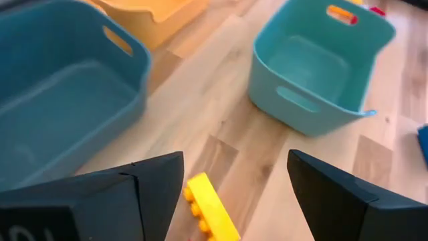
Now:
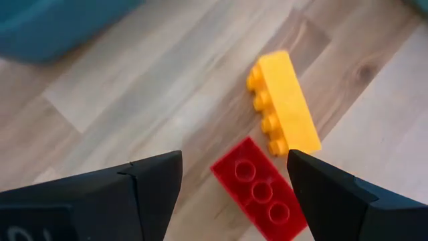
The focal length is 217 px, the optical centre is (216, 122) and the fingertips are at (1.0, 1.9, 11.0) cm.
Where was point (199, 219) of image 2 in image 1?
out of view
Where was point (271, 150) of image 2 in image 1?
out of view
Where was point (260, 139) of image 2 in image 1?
[201, 238]
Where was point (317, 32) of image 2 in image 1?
[228, 148]
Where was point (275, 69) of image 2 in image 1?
[200, 187]
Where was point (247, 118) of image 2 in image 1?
[188, 224]
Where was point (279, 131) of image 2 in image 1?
[210, 231]
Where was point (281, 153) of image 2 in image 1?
out of view
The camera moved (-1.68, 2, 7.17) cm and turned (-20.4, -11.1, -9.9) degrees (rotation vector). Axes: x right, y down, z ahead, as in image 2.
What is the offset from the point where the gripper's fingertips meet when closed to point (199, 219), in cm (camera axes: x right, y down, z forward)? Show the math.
Same point in image 1: out of view, so can't triangulate
Depth ≈ 15.5 cm
Right of the camera = (x − centre x) × depth / focal length = (199 − 216) × 15.5 / 217 = -1.2 cm
Down from the camera = (y − centre y) × depth / focal length = (219 − 122) × 15.5 / 217 = 6.9 cm
From the fingertips = (right, down, depth) − fingertips = (-1.2, 6.9, 15.5) − (1.0, 1.9, 11.0) = (-2.2, 5.0, 4.5) cm
Would the fingertips close on that exact spot? no
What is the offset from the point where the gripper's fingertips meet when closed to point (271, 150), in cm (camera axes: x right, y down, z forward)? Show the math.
Same point in image 1: out of view, so can't triangulate
Depth ≈ 15.5 cm
Right of the camera = (x − centre x) × depth / focal length = (271 − 216) × 15.5 / 217 = 3.9 cm
Down from the camera = (y − centre y) × depth / focal length = (150 − 122) × 15.5 / 217 = 2.0 cm
From the fingertips = (right, down, depth) − fingertips = (3.9, 2.0, 15.5) − (1.0, 1.9, 11.0) = (2.9, 0.1, 4.5) cm
Would the fingertips close on that exact spot? no
